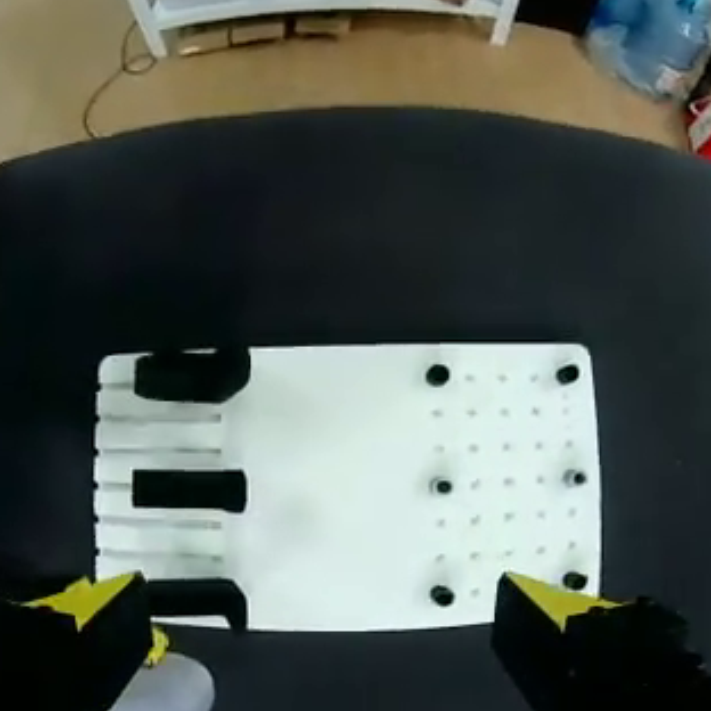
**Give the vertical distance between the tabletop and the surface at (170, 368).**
32 mm

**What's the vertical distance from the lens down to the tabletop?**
264 mm

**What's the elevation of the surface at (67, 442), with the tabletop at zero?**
0 mm

